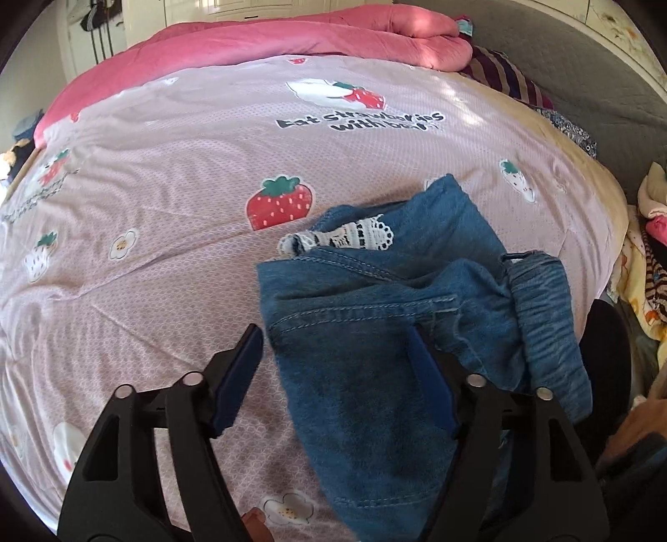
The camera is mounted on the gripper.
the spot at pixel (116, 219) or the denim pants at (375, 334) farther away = The spot at pixel (116, 219)
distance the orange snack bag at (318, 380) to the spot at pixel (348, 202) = Not found
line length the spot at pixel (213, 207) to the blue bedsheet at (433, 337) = No blue bedsheet in view
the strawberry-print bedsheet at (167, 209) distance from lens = 20 centimeters
